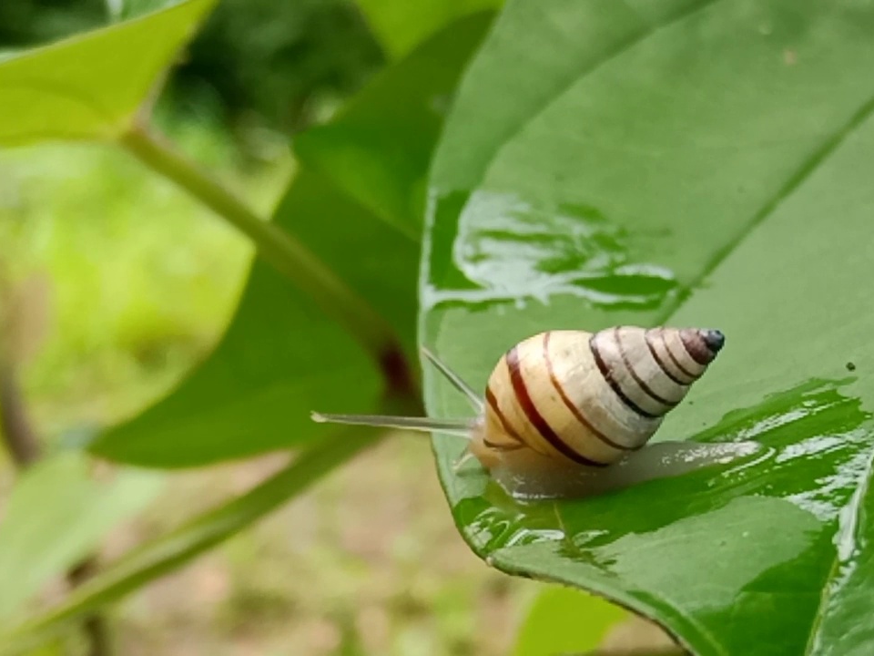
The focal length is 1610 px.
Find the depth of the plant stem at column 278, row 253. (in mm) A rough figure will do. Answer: 158 mm.
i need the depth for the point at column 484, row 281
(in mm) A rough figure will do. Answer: 122 mm.
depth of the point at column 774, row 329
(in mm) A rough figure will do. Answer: 114 mm.
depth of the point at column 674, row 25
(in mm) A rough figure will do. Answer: 131 mm.
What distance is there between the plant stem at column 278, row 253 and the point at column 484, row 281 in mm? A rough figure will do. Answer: 42 mm.
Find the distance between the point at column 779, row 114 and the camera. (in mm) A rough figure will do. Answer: 126 mm.
